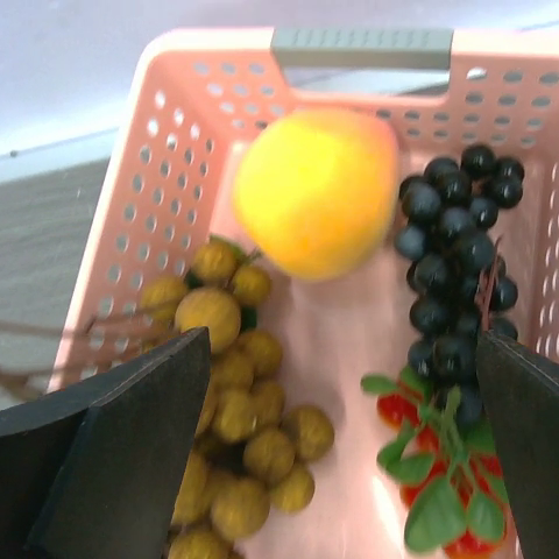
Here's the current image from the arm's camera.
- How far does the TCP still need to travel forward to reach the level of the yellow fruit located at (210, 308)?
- roughly 3.1cm
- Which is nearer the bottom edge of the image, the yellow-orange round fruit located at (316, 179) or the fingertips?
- the fingertips
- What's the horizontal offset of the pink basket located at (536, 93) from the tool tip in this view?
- right by 8.2cm
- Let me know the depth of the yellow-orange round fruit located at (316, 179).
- roughly 19.0cm
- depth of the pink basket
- roughly 19.3cm
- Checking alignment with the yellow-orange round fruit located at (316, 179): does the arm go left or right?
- left
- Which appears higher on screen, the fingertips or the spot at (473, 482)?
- the fingertips
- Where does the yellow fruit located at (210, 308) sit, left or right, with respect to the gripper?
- left
